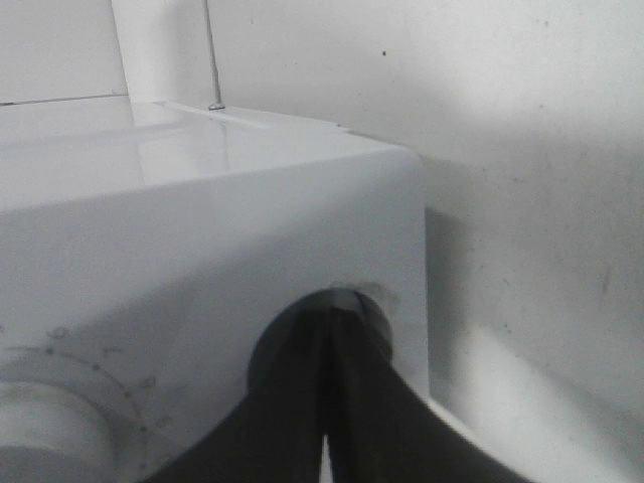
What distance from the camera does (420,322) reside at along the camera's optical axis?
123 mm

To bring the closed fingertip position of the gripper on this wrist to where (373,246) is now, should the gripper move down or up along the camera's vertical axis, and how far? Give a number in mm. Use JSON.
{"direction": "up", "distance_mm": 26}

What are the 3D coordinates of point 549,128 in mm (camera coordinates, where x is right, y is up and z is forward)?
(46, 19, 102)

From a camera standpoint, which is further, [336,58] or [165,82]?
[165,82]

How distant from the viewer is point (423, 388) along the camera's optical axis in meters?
0.129

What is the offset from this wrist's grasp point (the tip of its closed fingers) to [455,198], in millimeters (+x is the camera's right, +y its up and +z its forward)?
(35, 37, 13)

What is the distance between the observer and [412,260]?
0.386ft

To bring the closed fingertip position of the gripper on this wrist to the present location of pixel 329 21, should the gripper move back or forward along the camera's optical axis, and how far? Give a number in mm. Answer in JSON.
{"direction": "forward", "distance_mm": 60}

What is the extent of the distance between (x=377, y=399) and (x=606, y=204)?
5.6cm

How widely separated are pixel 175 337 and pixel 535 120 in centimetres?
8.5

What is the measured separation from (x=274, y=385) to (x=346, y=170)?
46 millimetres

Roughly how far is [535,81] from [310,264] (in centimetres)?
5.9

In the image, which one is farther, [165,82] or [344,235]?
[165,82]

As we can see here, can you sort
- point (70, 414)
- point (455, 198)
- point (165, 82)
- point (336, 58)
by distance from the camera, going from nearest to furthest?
point (70, 414) < point (455, 198) < point (336, 58) < point (165, 82)

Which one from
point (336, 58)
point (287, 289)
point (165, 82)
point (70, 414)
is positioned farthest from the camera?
point (165, 82)

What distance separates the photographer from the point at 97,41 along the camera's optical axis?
2.617 feet

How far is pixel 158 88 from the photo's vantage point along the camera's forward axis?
0.560 metres

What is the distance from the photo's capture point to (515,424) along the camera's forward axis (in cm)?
12.9

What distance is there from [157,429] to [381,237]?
6.0 centimetres

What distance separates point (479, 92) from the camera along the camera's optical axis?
118mm

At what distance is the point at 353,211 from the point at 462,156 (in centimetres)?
3.7

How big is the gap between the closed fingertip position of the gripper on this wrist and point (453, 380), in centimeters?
5.2

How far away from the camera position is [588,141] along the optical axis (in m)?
0.095

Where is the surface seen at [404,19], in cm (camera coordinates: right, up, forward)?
(2.3, 5.6, 13.9)

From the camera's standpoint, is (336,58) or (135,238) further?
(336,58)

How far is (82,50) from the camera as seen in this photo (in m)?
0.792

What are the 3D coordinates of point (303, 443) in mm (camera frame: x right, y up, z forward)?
(-2, -30, 68)
